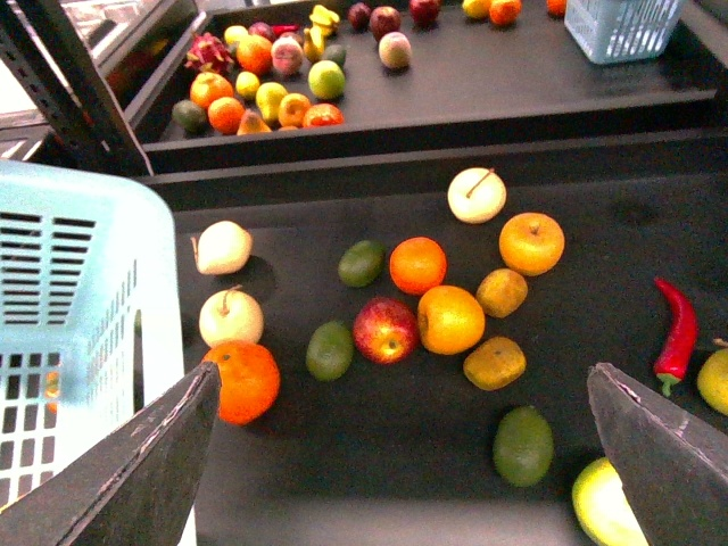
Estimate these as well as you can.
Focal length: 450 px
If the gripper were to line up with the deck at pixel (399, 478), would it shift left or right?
right
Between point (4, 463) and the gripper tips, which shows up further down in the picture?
point (4, 463)
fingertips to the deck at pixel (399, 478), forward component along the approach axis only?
0.247 m
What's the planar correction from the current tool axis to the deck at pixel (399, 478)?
right: 0.031 m and down: 0.374 m
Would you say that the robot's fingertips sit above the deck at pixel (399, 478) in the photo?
yes
